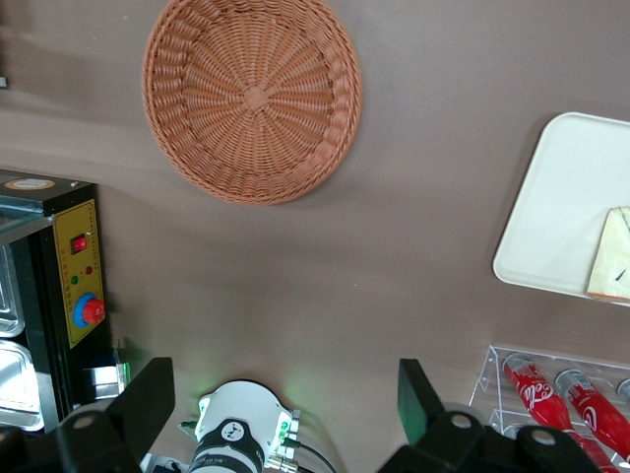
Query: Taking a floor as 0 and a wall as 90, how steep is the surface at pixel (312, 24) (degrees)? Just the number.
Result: 58
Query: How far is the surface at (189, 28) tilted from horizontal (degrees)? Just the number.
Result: 59
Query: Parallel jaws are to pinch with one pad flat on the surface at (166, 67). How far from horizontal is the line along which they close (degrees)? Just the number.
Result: 28
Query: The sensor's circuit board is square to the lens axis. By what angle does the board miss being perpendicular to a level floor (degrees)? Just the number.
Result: 69
